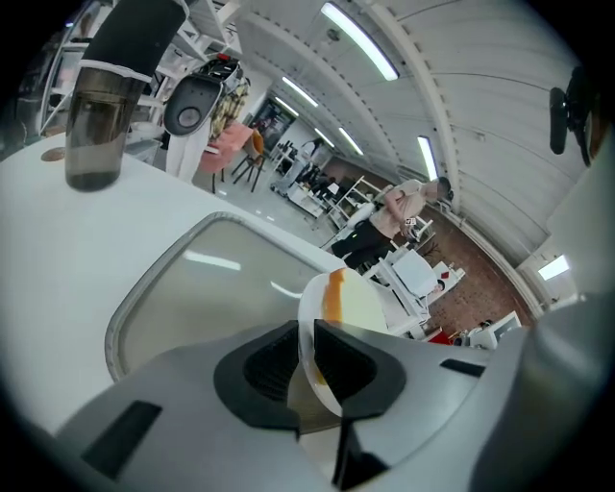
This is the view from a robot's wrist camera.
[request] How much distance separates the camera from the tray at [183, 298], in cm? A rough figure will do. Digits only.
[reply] 10
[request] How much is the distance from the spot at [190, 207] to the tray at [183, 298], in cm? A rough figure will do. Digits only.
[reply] 15
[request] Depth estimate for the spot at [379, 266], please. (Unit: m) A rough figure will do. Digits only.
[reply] 1.18
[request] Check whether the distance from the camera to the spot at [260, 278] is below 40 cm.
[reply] yes
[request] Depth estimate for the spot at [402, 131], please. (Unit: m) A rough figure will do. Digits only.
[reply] 2.26
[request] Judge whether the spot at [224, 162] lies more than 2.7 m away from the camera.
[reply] no
